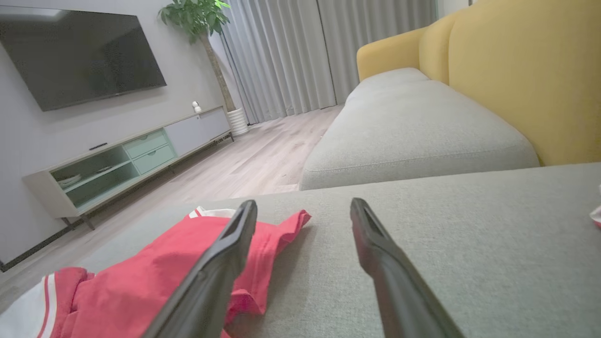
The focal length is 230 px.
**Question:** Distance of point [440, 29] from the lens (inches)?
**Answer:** 55.6 inches

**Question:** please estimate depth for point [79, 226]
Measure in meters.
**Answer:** 1.801 meters

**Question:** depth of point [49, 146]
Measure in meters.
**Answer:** 1.719 meters

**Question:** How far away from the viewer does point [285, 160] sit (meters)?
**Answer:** 1.887 meters

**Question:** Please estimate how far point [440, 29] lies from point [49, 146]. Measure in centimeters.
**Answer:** 286.4 centimeters

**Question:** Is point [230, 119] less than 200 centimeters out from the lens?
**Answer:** no

